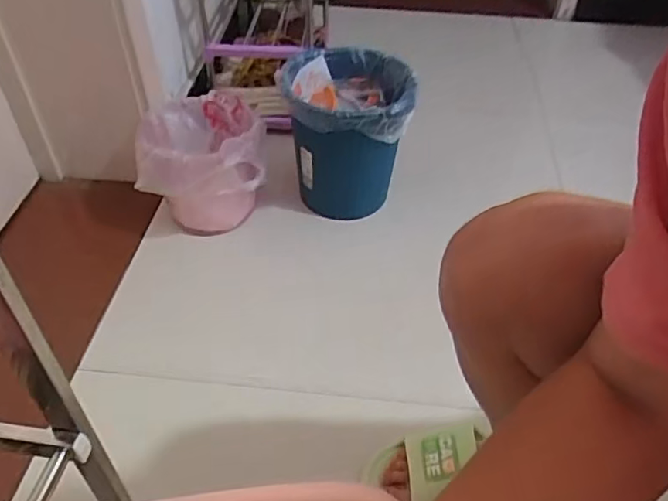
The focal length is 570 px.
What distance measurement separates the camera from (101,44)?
1057mm

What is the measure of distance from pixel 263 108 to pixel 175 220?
14.46 inches

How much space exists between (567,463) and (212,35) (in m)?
1.348

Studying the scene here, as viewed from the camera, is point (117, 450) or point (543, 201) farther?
point (117, 450)

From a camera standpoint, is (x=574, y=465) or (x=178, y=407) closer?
(x=574, y=465)

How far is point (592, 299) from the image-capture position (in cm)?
36.1

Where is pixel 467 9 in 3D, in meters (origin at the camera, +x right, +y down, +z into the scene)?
(0.455, -0.821, 1.931)

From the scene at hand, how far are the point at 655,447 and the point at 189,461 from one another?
59.1cm

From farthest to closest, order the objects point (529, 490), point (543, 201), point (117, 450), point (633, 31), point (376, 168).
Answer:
point (633, 31)
point (376, 168)
point (117, 450)
point (543, 201)
point (529, 490)

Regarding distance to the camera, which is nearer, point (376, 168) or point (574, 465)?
point (574, 465)

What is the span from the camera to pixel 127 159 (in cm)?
136.1

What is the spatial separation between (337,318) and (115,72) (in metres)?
0.654

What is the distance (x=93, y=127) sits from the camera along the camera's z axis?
4.080 ft

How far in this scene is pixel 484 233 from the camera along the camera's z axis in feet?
1.300

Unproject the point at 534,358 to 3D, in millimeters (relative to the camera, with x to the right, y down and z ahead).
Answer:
(134, 72, 377)

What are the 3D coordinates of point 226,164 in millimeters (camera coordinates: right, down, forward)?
(-177, -142, 931)

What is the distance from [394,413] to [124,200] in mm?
720

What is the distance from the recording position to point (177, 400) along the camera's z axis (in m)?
0.813

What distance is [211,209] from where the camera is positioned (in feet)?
3.335

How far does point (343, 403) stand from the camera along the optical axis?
82.1 centimetres

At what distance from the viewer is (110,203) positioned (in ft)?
3.833

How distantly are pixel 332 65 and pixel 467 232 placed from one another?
2.427 feet

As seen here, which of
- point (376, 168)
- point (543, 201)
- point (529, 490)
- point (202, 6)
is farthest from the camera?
point (202, 6)
